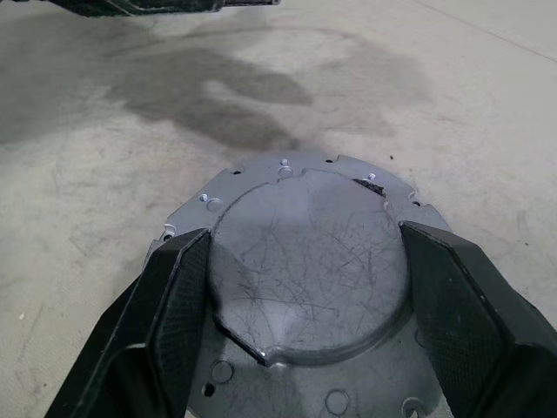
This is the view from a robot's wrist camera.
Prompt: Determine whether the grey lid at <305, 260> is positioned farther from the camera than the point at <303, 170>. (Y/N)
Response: N

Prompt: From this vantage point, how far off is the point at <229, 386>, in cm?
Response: approx. 8.0 cm

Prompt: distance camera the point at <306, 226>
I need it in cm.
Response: approx. 10.4 cm

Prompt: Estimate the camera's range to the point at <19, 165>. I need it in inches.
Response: approx. 7.7 in

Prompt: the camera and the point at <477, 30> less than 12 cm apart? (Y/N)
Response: N

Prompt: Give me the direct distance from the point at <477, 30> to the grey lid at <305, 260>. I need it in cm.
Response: approx. 27.1 cm

